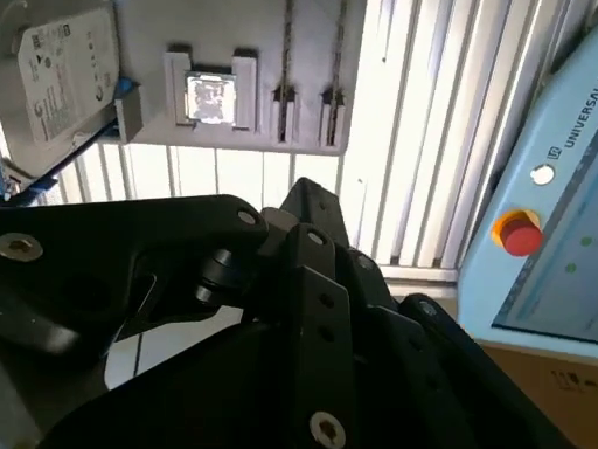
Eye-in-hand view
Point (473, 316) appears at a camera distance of 421 millimeters.
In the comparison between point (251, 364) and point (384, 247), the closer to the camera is point (251, 364).
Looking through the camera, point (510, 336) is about 432 millimeters away.
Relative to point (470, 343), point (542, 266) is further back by 285 millimeters.
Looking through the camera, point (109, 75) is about 312 millimeters away.
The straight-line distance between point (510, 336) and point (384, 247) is 147 millimeters.
